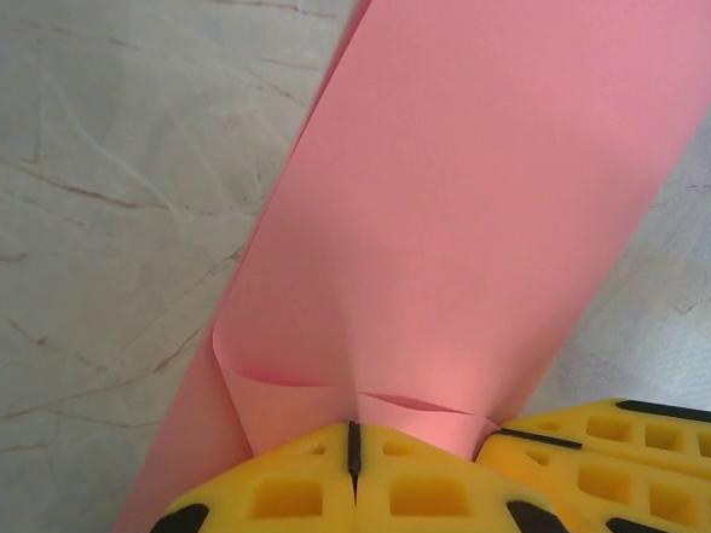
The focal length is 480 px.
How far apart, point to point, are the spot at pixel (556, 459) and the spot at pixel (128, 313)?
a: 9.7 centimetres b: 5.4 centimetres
a
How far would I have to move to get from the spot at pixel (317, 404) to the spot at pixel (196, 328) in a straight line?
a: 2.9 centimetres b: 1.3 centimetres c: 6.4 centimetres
a
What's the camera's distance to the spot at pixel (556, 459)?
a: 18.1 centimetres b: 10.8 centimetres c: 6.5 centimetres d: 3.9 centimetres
b
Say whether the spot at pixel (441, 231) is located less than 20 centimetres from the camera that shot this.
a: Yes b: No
a
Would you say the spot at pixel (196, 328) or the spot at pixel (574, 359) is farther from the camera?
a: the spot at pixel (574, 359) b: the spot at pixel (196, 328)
a
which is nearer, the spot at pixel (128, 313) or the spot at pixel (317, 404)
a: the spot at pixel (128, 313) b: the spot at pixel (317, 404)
a
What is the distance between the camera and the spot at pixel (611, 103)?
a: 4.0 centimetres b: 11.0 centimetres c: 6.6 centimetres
b
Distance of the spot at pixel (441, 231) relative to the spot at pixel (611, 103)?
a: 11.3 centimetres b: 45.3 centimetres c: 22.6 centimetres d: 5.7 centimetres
d
